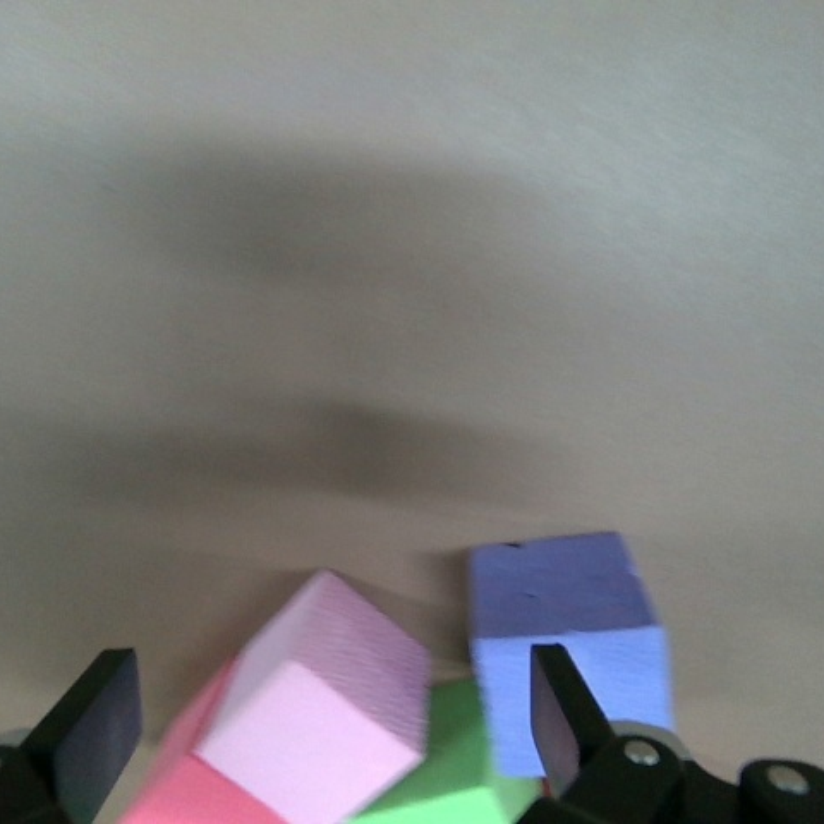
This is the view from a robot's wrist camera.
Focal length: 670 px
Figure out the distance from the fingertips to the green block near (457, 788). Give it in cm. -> roughly 12.0 cm
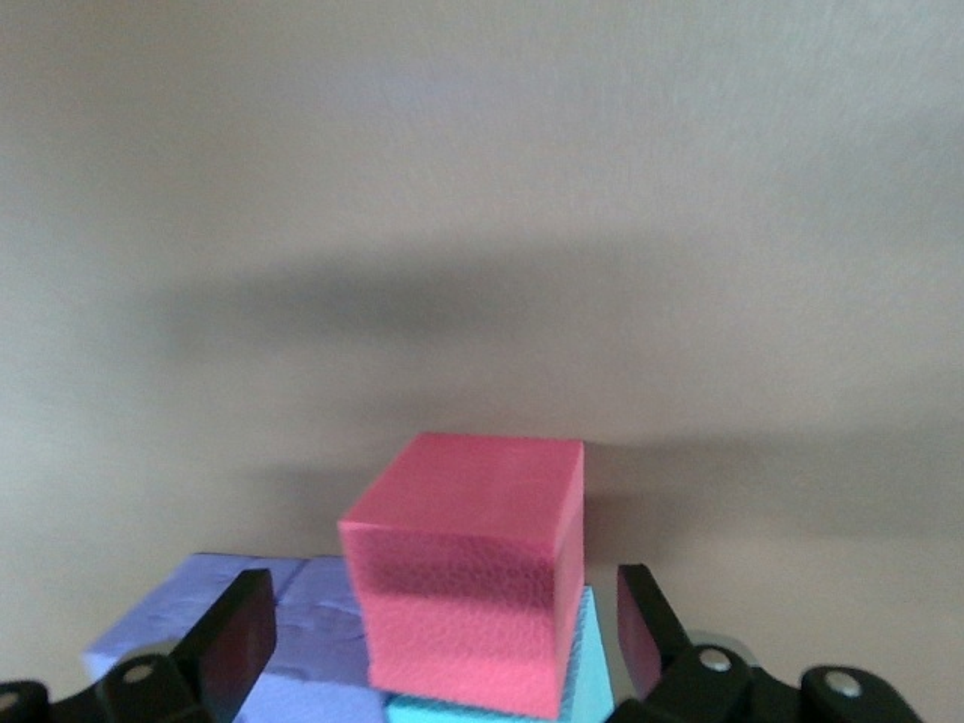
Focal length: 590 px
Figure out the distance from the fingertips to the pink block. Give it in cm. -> roughly 2.2 cm
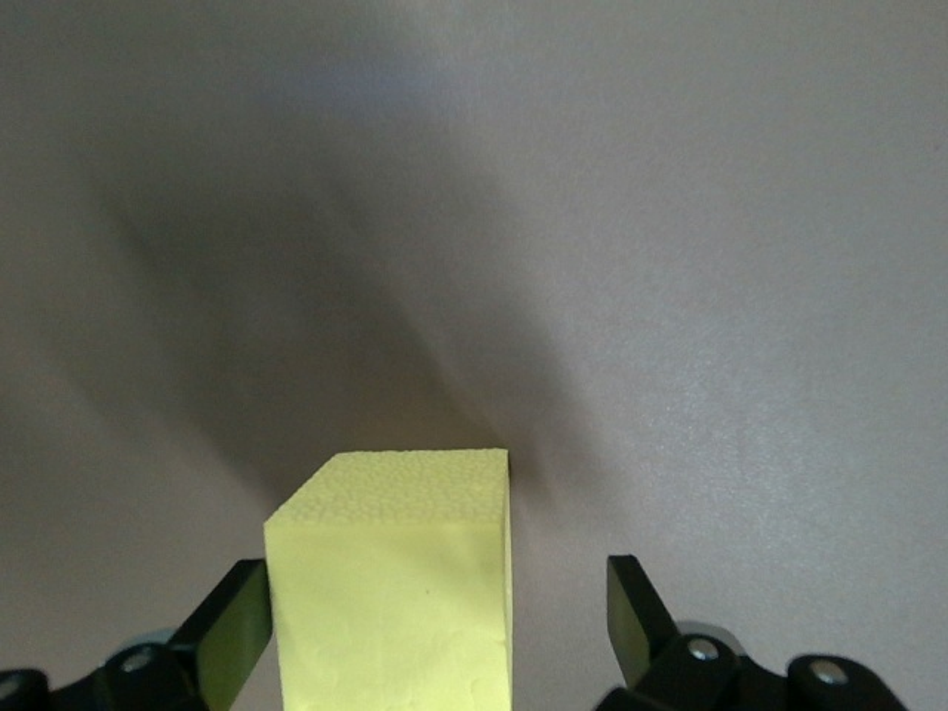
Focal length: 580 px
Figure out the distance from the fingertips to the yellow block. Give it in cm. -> roughly 3.8 cm
